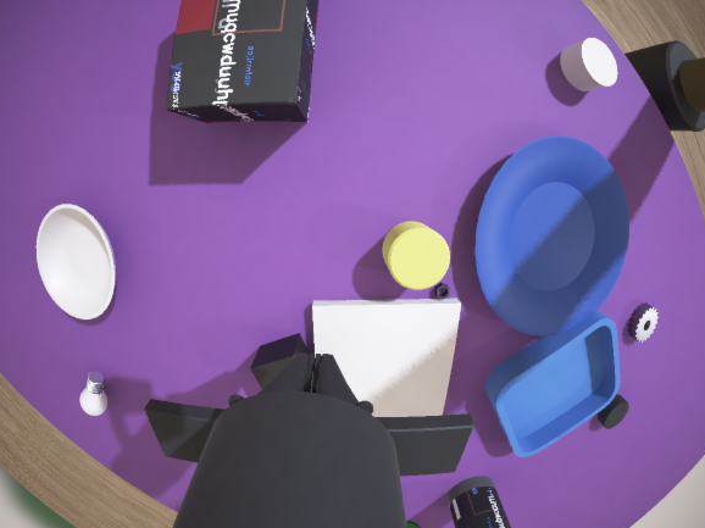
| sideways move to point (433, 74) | right by 7 cm |
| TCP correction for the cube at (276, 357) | left by 3 cm and down by 4 cm |
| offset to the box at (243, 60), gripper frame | left by 4 cm, up by 13 cm and forward by 4 cm |
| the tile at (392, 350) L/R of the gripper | right |
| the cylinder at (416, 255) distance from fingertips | 9 cm |
